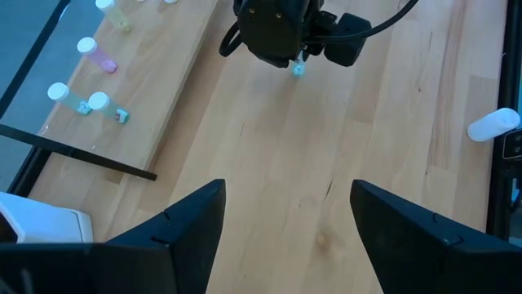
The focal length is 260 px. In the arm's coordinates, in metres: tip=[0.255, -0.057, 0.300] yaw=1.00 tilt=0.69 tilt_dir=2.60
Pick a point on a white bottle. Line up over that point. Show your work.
White bottle: at (501, 121)
Going straight down, the gripper lands at: (275, 231)
Offset right in the picture ≈ 0.318 m
Offset up in the picture ≈ 0.143 m
Picture right, in the arm's axes = (cos(yaw), sin(yaw)) = (cos(1.00), sin(1.00)) = (0.540, 0.841)
Picture up, in the arm's axes = (-sin(yaw), cos(yaw)) = (-0.841, 0.540)
Move = offset right × picture right + offset up × picture up = 0.318 × (0.540, 0.841) + 0.143 × (-0.841, 0.540) = (0.051, 0.345) m
New position = tip + move = (0.255, -0.057) + (0.051, 0.345) = (0.306, 0.288) m
Distance to move = √(0.051² + 0.345²) = 0.349 m
Lined up already (within 0.02 m)? 0.349 ≥ 0.02, so no
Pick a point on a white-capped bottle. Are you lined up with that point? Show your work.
White-capped bottle: at (102, 104)
Going straight down, the gripper lands at: (275, 231)
Offset right in the picture ≈ -0.240 m
Offset up in the picture ≈ 0.162 m
Picture right, in the arm's axes = (cos(yaw), sin(yaw)) = (cos(1.00), sin(1.00)) = (0.540, 0.841)
Picture up, in the arm's axes = (-sin(yaw), cos(yaw)) = (-0.841, 0.540)
Move = offset right × picture right + offset up × picture up = -0.240 × (0.540, 0.841) + 0.162 × (-0.841, 0.540) = (-0.266, -0.114) m
New position = tip + move = (0.255, -0.057) + (-0.266, -0.114) = (-0.011, -0.171) m
Distance to move = √((-0.266)² + (-0.114)²) = 0.289 m
Lined up (within 0.02 m)? 0.289 ≥ 0.02, so no
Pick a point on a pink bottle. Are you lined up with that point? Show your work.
Pink bottle: at (87, 47)
Going straight down, the gripper lands at: (275, 231)
Offset right in the picture ≈ -0.281 m
Offset up in the picture ≈ 0.258 m
Picture right, in the arm's axes = (cos(yaw), sin(yaw)) = (cos(1.00), sin(1.00)) = (0.540, 0.841)
Picture up, in the arm's axes = (-sin(yaw), cos(yaw)) = (-0.841, 0.540)
Move = offset right × picture right + offset up × picture up = -0.281 × (0.540, 0.841) + 0.258 × (-0.841, 0.540) = (-0.369, -0.097) m
New position = tip + move = (0.255, -0.057) + (-0.369, -0.097) = (-0.114, -0.154) m
Distance to move = √((-0.369)² + (-0.097)²) = 0.382 m
Lined up (within 0.02 m)? 0.382 ≥ 0.02, so no
